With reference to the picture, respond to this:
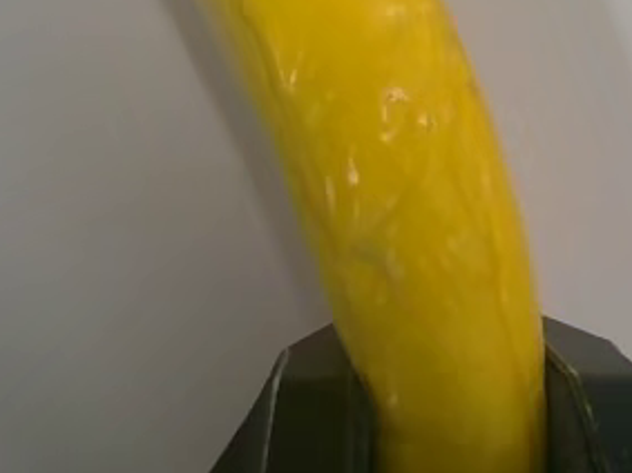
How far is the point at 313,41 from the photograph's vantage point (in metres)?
0.074

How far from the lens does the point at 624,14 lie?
0.126 m

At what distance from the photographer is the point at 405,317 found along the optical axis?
6.9 cm

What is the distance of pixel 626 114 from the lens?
12.3 centimetres

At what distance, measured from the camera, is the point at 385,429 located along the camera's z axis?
69 millimetres

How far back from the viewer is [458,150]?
7.2 centimetres

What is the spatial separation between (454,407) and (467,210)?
0.016m

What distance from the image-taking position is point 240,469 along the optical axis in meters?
0.062

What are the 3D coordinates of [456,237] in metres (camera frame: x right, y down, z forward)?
(0.011, 0.000, 0.070)

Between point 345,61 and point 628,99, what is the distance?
66mm

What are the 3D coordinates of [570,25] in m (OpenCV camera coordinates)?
(0.037, -0.030, 0.126)

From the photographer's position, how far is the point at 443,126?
2.83 inches

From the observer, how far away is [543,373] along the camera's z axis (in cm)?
7.2

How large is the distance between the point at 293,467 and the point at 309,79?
31 millimetres

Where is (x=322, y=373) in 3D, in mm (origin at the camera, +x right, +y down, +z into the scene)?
(1, 11, 70)

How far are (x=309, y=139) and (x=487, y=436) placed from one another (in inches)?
1.10

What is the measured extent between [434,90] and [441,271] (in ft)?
0.050

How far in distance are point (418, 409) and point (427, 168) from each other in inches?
0.75
